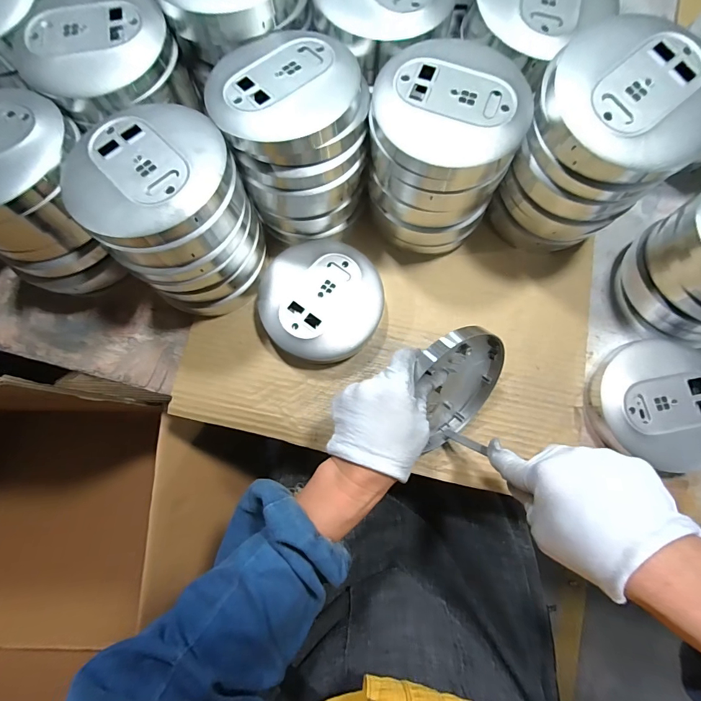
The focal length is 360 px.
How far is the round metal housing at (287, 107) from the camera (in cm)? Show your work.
Edge pixels: (204, 99), (369, 99)
Actual span: about 15.2 cm
Span in the image = 369 - 204 = 165 px
Distance = focal length * actual span / span in the image = 360 * 15.2 / 165 = 33.2 cm
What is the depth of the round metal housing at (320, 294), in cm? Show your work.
Edge pixels: (255, 302), (384, 302)
Actual span: about 14.6 cm
Span in the image = 384 - 255 = 129 px
Distance = focal length * actual span / span in the image = 360 * 14.6 / 129 = 40.7 cm
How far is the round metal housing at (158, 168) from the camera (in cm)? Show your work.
Edge pixels: (60, 173), (233, 173)
Actual span: about 14.6 cm
Span in the image = 233 - 60 = 173 px
Distance = focal length * actual span / span in the image = 360 * 14.6 / 173 = 30.4 cm
